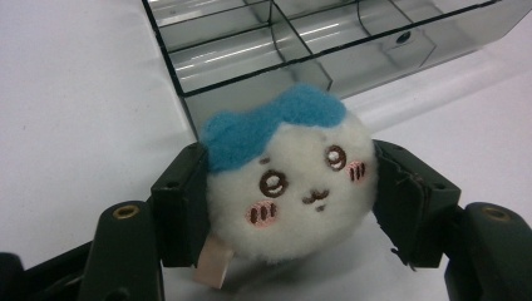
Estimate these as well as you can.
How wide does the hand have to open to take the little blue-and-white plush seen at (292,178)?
About 5.2 centimeters across.
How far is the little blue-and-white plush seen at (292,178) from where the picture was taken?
Somewhere near 7.4 centimeters.
